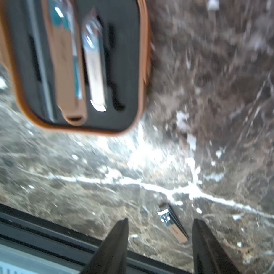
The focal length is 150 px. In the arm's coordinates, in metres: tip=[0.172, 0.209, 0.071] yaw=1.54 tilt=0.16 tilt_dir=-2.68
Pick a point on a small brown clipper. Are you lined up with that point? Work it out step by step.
Small brown clipper: at (173, 225)
Going straight down, the gripper lands at: (165, 171)
Offset right in the picture ~ 0.011 m
Offset up in the picture ~ -0.065 m
Picture right, in the arm's axes = (cos(yaw), sin(yaw)) = (cos(1.54), sin(1.54)) = (0.031, 1.000)
Picture up, in the arm's axes = (-sin(yaw), cos(yaw)) = (-1.000, 0.031)
Move = offset right * picture right + offset up * picture up = 0.011 * (0.031, 1.000) + (-0.065) * (-1.000, 0.031) = (0.065, 0.009) m
Target = tip + move = (0.172, 0.209) + (0.065, 0.009) = (0.237, 0.218) m
Distance to move = sqrt(0.065**2 + 0.009**2) = 0.066 m
Lined up (within 0.02 m)? 0.066 >= 0.02, so no
